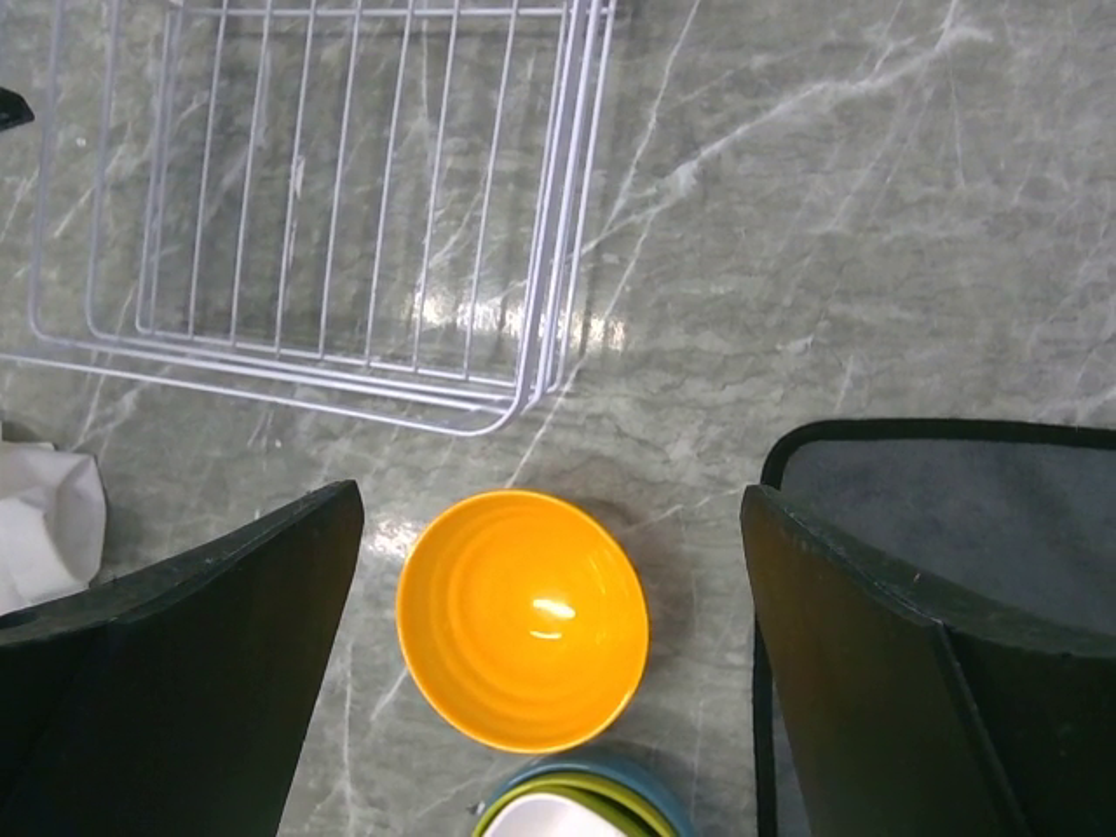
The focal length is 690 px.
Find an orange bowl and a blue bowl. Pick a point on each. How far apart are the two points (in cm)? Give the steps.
Orange bowl: pixel (520, 609), depth: about 36.5 cm
Blue bowl: pixel (598, 762), depth: about 33.1 cm
Offset across the image: about 7.7 cm
Depth offset = 36.5 - 33.1 = 3.4 cm
Straight-line distance = sqrt(offset across the image^2 + depth offset^2) = sqrt(7.7^2 + 3.4^2) = 8.4 cm
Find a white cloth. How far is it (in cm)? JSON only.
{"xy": [53, 496], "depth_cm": 44.0}
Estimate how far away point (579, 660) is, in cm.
35.1
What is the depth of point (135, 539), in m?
0.45
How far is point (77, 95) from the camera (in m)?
0.46
